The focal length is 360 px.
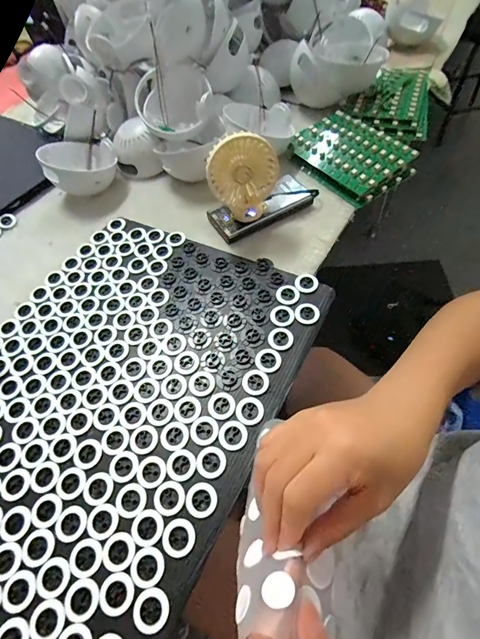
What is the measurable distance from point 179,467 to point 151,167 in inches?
19.28

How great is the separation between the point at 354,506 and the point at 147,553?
20.0 cm

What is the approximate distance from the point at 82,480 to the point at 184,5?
2.165 feet

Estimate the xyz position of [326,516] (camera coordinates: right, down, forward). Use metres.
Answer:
(0.050, 0.115, 0.207)

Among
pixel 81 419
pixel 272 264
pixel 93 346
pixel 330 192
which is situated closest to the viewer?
pixel 81 419

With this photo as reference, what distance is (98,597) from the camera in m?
0.293

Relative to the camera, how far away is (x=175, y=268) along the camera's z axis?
483 millimetres

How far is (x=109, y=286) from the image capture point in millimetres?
476

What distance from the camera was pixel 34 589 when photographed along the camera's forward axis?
299 millimetres

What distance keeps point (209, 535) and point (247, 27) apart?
2.725ft

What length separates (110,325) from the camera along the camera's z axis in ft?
1.449

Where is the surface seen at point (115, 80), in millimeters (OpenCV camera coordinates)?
(-213, -410, 611)

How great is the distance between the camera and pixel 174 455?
1.142 feet

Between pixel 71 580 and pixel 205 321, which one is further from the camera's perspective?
pixel 205 321

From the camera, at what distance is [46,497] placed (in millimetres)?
338

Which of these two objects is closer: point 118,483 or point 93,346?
point 118,483

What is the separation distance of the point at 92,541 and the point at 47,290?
31.8cm

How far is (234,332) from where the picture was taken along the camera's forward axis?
0.419m

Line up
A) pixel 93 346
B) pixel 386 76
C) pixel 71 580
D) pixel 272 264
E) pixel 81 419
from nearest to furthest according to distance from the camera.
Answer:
pixel 71 580, pixel 81 419, pixel 93 346, pixel 272 264, pixel 386 76

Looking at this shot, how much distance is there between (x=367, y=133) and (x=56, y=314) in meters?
0.541

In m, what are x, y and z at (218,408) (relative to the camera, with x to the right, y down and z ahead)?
(-0.022, 0.092, 0.368)

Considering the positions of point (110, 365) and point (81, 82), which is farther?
point (81, 82)

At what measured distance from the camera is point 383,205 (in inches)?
20.84
